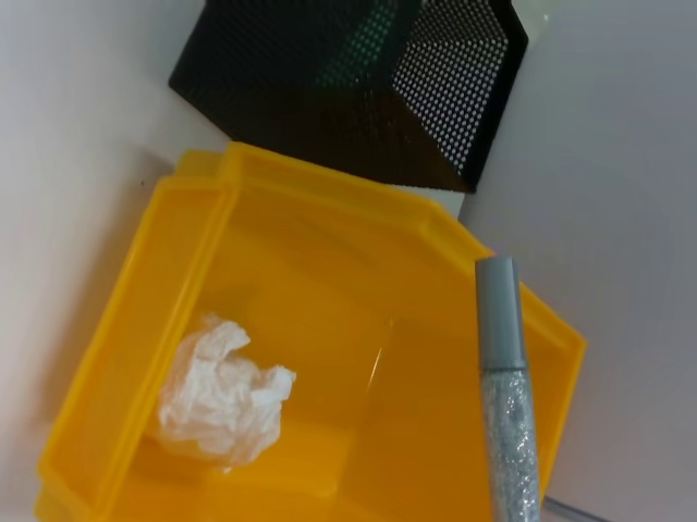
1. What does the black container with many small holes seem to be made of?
It seems to be made of metal mesh.
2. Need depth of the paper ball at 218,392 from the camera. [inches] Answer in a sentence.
The camera is 9.7 in from the paper ball at 218,392.
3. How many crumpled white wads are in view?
There is one crumpled white wad.
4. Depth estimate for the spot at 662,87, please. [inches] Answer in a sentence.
Its depth is about 16.2 in.
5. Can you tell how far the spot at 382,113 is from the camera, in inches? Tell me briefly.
8.6 in, roughly.
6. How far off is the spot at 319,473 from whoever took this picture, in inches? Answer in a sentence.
The depth is 14.7 in.
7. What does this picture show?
A yellow-orange plastic bin with a crumpled white tissue inside sits on a white surface beside a black mesh container, with a glittery silver tube with a grey top in front.
